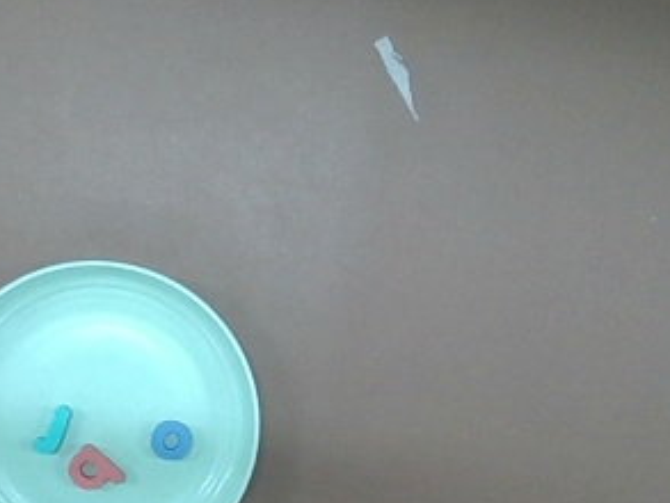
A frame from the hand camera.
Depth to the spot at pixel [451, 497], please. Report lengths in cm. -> 57.4
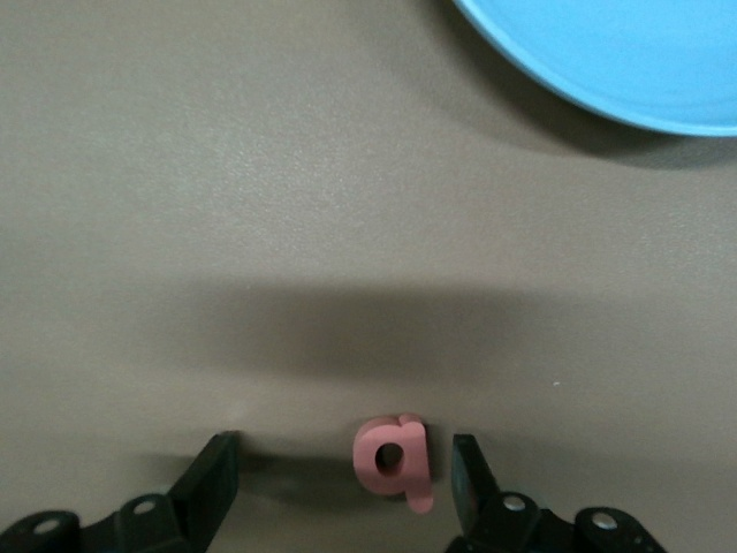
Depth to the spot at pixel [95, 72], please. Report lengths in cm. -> 14.6
